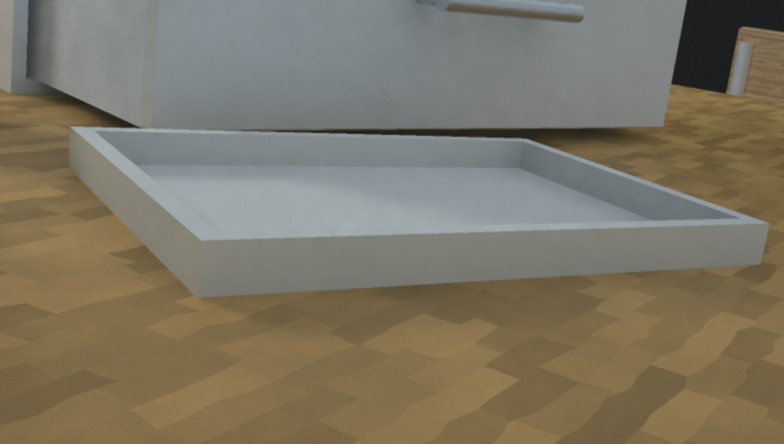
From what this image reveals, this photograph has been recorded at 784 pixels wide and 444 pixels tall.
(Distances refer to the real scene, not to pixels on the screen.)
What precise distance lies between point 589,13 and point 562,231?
12.67 inches

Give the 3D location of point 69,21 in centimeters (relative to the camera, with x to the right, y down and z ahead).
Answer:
(-17.3, -10.8, 54.9)

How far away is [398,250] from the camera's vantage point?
1.063 ft

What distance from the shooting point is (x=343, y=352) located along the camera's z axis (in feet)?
0.877

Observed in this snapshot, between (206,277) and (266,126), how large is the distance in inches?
9.11

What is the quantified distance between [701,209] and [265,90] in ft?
0.714

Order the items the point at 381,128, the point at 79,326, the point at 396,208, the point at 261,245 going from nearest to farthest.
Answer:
the point at 79,326 → the point at 261,245 → the point at 396,208 → the point at 381,128

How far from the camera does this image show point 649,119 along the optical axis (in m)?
0.708

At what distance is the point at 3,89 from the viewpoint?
596 mm

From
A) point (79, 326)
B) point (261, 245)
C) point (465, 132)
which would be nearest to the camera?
point (79, 326)

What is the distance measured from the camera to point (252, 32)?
49.7cm

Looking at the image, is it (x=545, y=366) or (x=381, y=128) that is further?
(x=381, y=128)

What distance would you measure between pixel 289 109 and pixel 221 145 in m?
0.077

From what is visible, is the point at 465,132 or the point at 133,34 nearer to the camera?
the point at 133,34

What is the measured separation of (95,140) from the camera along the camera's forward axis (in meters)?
0.405

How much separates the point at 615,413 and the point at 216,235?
12.3 centimetres

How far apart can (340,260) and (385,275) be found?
0.018m

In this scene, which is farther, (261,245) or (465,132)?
(465,132)

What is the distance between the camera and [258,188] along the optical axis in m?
0.422

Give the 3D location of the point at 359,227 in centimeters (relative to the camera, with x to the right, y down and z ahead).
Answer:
(-1.2, 0.2, 38.1)

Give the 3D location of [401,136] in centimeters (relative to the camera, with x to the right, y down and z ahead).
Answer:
(0.5, -4.2, 50.3)

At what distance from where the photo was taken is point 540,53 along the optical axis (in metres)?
0.624

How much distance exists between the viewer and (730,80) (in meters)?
2.061
